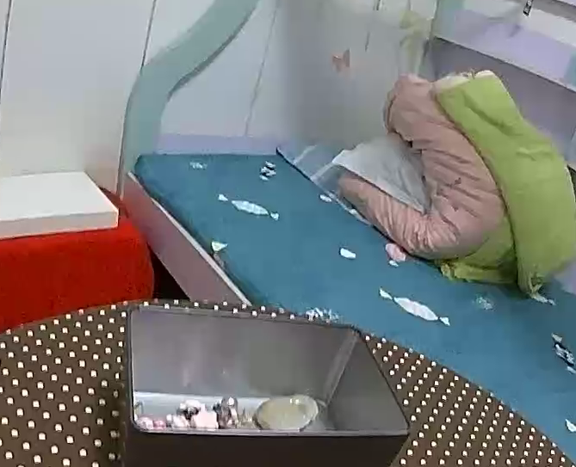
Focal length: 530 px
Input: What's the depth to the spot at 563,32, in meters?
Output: approx. 1.600 meters
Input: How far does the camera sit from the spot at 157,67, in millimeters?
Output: approx. 1459 millimeters
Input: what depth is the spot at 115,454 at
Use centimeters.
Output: approx. 26.5 centimeters
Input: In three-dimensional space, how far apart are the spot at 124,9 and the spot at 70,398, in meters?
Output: approx. 1.317 meters
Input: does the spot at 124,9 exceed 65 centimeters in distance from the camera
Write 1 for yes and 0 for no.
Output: 1
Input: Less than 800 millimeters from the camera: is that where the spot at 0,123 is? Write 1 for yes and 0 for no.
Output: 0
